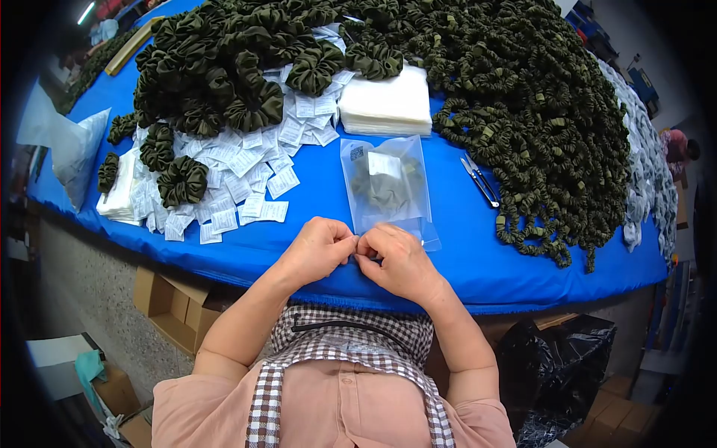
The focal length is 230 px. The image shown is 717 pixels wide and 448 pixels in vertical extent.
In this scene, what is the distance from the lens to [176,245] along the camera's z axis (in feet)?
1.037

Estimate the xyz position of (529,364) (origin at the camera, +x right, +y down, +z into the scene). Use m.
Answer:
(0.376, 0.311, 0.335)

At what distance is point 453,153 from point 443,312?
10.13 inches

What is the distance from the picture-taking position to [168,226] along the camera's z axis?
30.7 cm

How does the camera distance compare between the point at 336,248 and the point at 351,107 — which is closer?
the point at 336,248

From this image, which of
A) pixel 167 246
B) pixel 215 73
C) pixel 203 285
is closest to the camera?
pixel 215 73

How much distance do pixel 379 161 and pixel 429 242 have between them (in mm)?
129

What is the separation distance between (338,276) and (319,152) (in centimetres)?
19.1

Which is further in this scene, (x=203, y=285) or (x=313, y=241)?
(x=203, y=285)

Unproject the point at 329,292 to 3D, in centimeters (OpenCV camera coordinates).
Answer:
(-4.5, 9.9, 32.6)

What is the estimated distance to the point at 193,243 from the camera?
0.319 metres

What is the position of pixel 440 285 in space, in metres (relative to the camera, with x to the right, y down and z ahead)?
(0.098, 0.075, 0.265)

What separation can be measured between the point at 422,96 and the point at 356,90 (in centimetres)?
11.3

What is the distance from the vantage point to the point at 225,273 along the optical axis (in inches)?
13.15

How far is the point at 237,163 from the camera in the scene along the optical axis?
0.300 metres

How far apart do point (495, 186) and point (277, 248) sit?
1.210 feet

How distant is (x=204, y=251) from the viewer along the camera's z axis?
31.6 cm

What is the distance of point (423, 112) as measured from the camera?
329 millimetres

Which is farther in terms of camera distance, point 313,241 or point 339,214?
point 339,214

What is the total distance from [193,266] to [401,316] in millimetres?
451

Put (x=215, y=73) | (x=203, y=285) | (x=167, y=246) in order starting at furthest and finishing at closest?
1. (x=203, y=285)
2. (x=167, y=246)
3. (x=215, y=73)

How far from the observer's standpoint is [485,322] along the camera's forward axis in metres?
0.639

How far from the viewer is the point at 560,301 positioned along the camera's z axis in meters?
0.330
